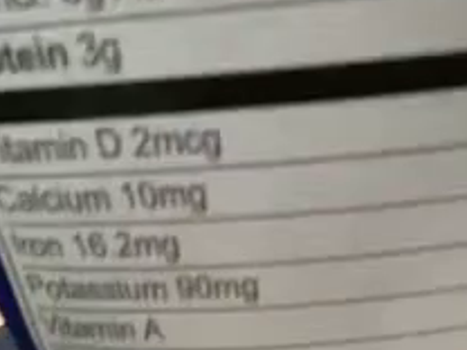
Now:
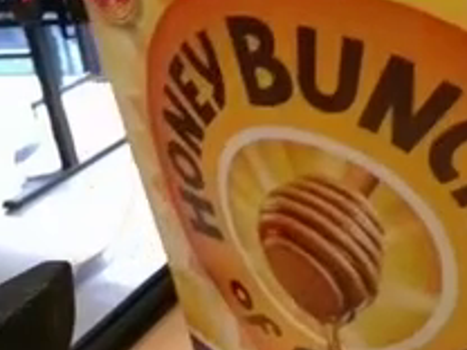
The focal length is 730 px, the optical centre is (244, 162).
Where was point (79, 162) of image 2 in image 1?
hidden
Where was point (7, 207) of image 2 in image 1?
hidden
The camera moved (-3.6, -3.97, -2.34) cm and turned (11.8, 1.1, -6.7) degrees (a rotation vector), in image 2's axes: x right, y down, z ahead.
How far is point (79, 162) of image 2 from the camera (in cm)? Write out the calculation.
Match in image 1: hidden, so can't triangulate
Depth by eye: about 305.4 cm
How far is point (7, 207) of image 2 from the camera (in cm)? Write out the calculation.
Match in image 1: hidden, so can't triangulate
Depth by eye: about 278.9 cm
